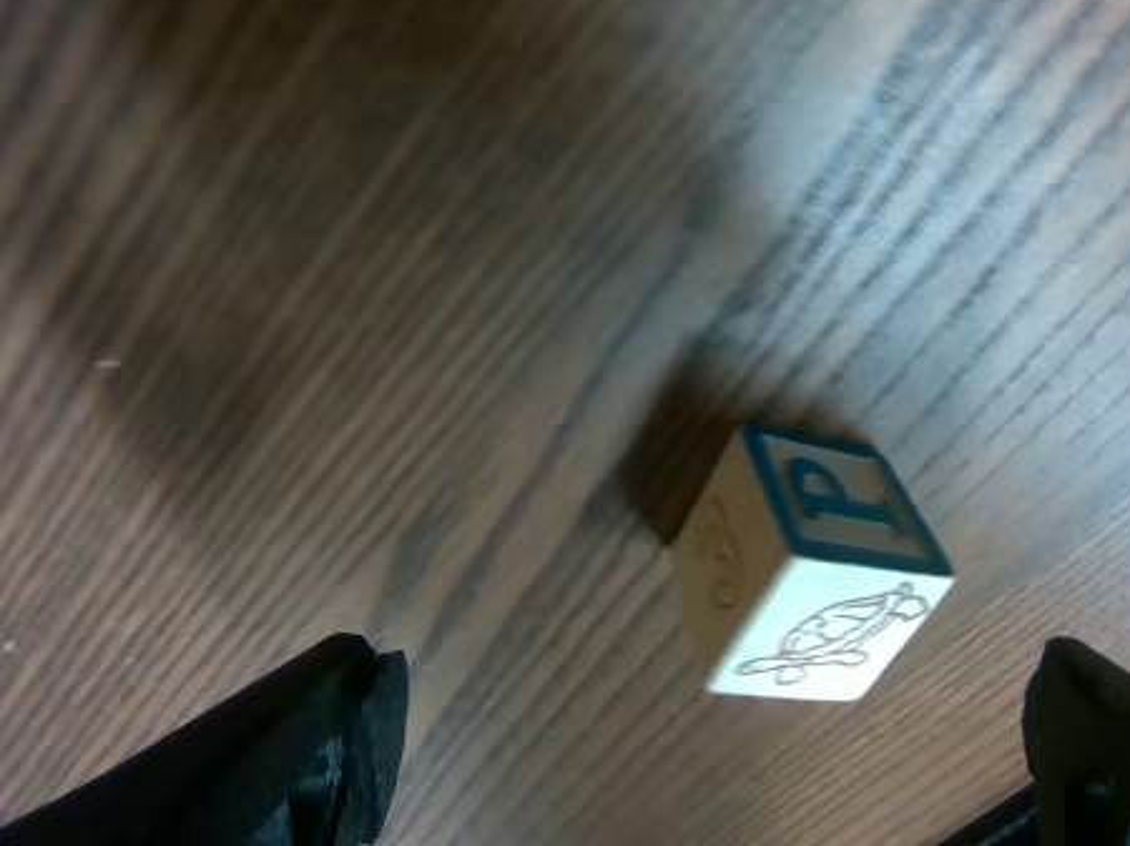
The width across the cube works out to five centimetres.
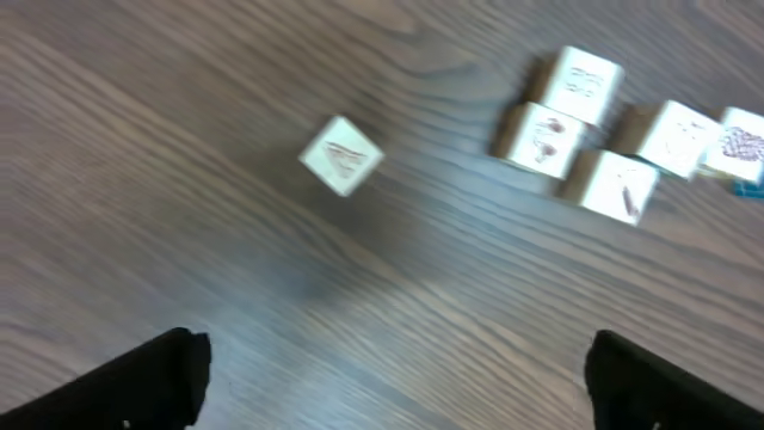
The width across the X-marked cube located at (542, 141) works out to three centimetres.
